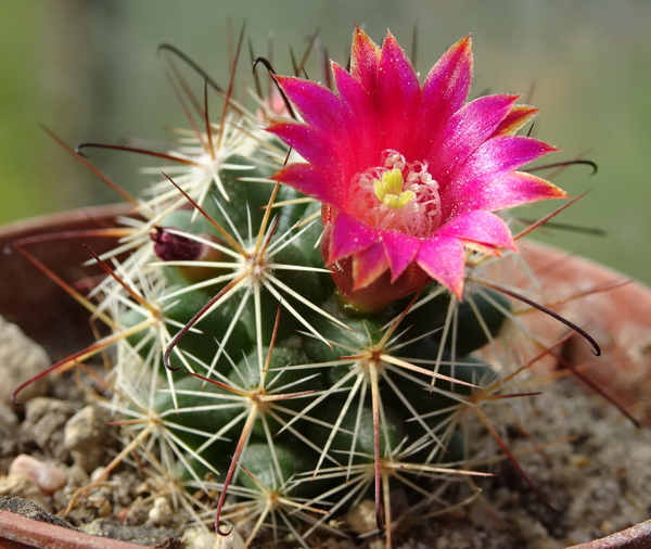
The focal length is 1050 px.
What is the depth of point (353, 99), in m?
0.074
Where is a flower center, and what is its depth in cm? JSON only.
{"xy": [397, 196], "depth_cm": 7.6}
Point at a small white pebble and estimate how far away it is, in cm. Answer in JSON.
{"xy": [39, 473], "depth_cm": 9.1}
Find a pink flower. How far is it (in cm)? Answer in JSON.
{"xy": [408, 169], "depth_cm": 8.0}
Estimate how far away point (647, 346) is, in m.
0.116
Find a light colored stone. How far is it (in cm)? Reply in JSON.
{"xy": [88, 436], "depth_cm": 9.5}
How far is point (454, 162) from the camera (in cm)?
7.7
